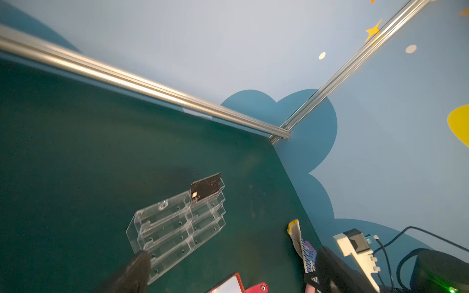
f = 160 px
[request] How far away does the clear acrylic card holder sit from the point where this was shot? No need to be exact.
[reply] about 14 inches
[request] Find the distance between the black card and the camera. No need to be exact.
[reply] about 14 inches
